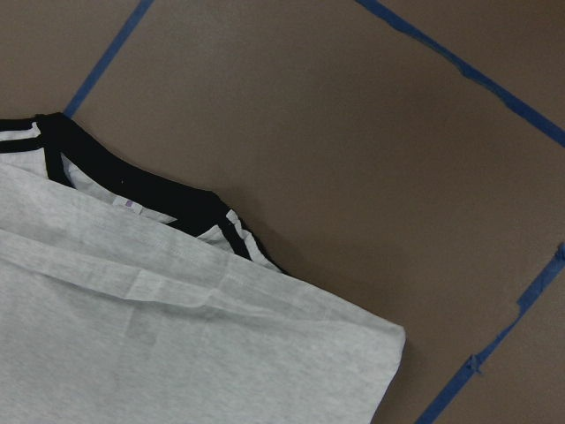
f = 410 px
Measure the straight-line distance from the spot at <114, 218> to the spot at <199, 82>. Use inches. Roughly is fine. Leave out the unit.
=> 5
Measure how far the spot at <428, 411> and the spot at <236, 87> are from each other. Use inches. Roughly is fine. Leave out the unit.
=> 12
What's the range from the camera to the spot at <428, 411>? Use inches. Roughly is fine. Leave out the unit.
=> 12
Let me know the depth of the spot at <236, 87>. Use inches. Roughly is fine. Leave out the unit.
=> 14
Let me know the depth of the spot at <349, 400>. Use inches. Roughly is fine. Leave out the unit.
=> 13
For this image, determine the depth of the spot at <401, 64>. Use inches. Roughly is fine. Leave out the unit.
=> 13
